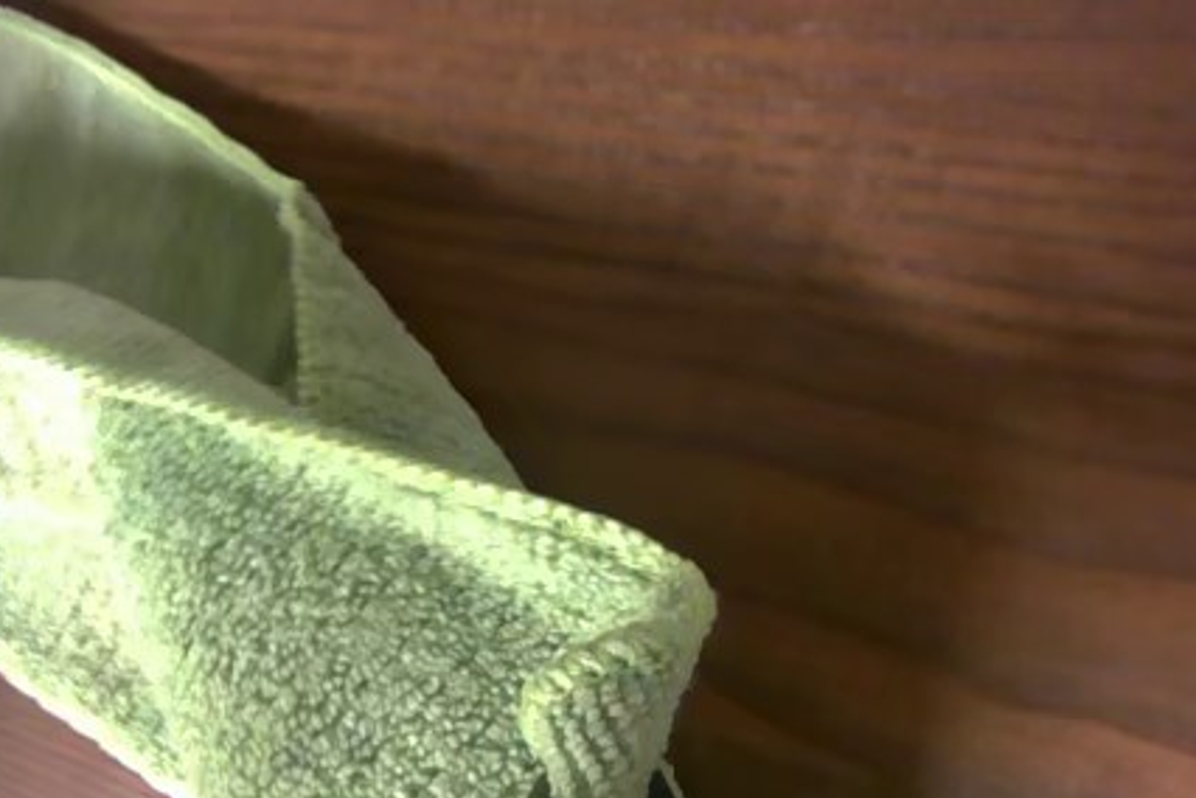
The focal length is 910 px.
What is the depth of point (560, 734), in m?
0.085
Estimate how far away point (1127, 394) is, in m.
0.144
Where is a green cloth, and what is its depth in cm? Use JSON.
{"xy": [99, 411], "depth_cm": 16.6}
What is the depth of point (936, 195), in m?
0.153
